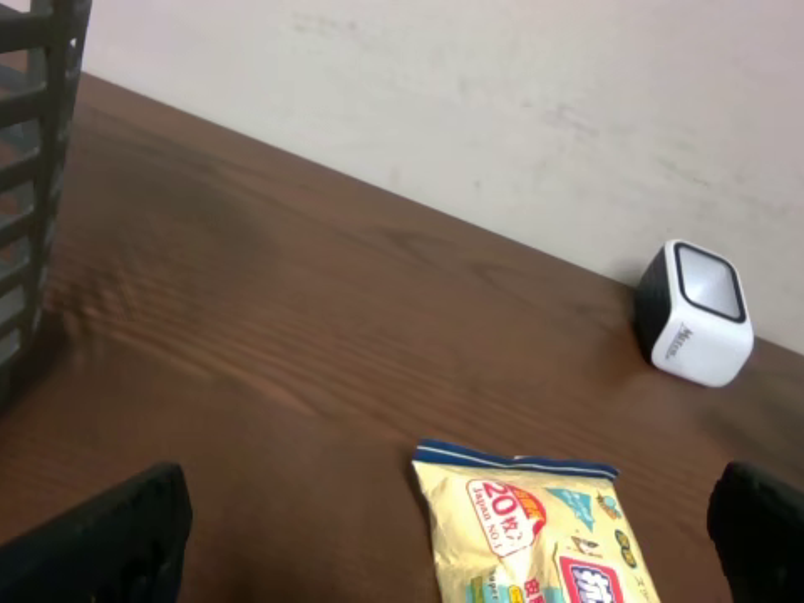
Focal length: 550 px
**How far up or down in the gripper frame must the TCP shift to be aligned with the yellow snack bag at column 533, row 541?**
0.139 m down

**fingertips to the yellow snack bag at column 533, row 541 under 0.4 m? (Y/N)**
Y

